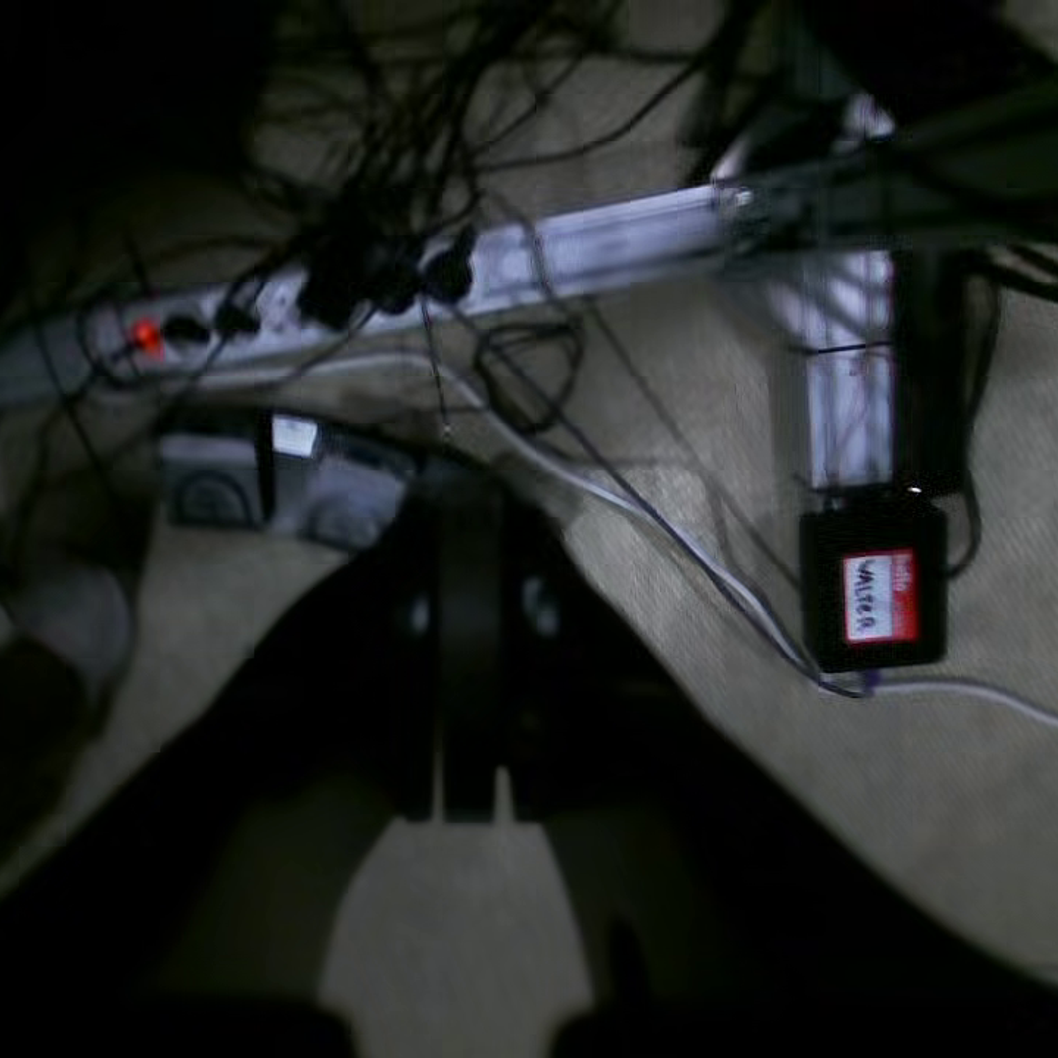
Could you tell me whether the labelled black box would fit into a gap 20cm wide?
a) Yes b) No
a)
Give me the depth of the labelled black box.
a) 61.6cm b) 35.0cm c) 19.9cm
a)
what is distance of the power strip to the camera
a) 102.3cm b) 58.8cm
b)
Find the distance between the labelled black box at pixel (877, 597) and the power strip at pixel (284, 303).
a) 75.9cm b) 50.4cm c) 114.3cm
b)
